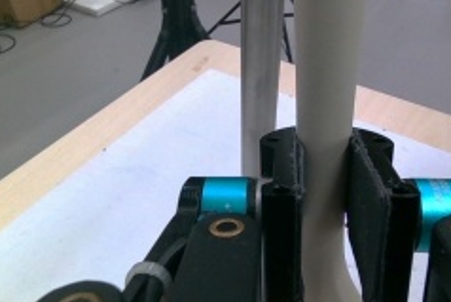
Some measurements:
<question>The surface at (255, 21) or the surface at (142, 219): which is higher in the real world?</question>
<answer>surface at (255, 21)</answer>
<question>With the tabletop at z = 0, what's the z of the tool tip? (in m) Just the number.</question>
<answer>0.231</answer>
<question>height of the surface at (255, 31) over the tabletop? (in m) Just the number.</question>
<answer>0.229</answer>
